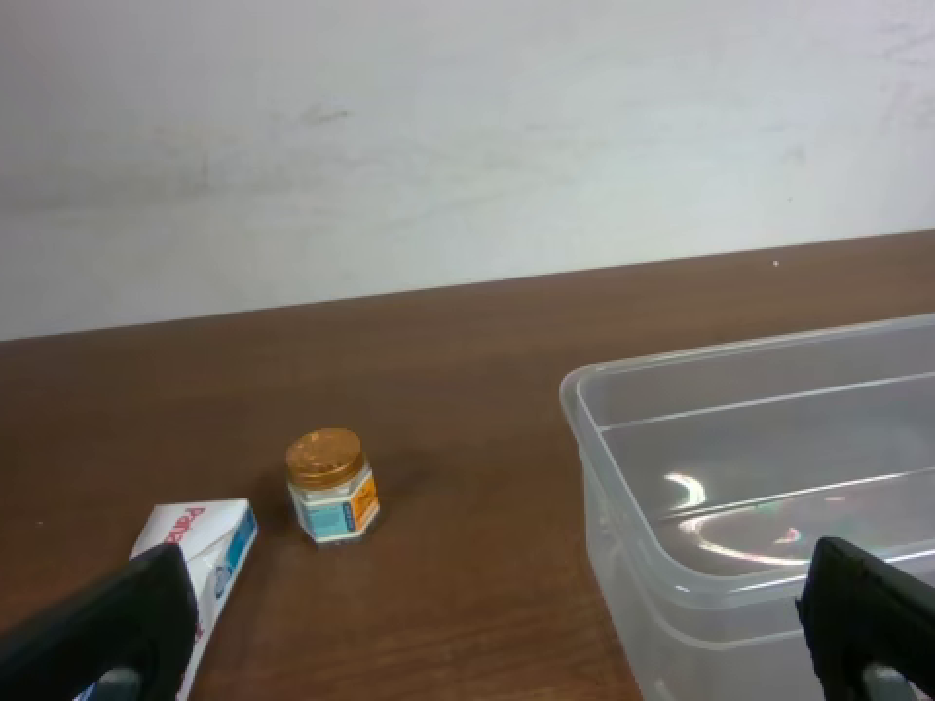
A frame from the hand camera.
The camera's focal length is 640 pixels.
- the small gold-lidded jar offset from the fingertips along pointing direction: 185 millimetres
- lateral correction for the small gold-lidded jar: Left
